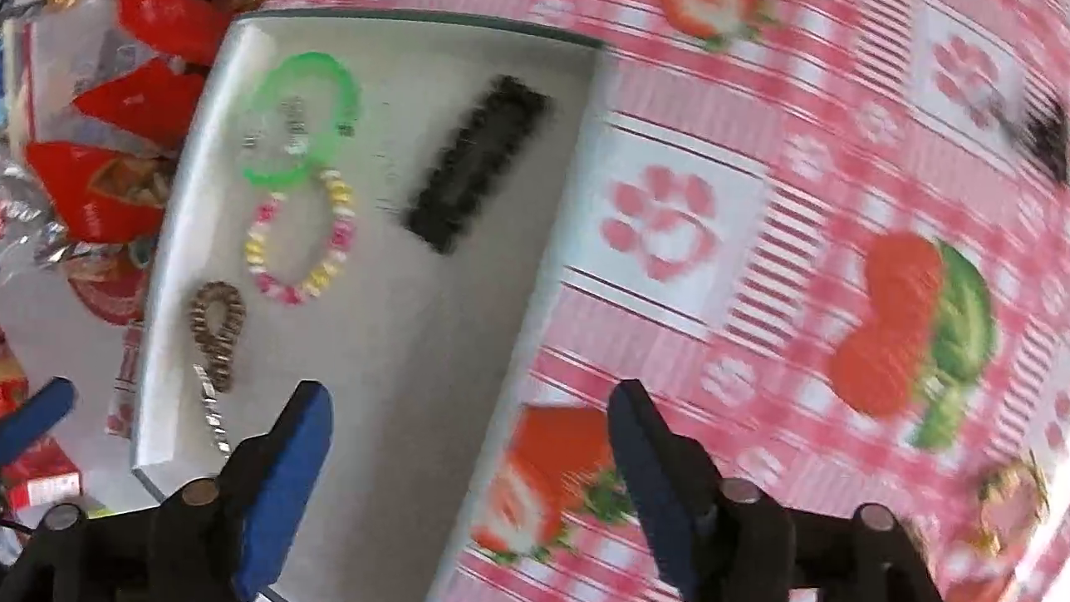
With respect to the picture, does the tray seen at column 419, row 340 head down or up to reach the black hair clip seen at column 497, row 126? up
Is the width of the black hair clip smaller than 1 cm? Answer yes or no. no
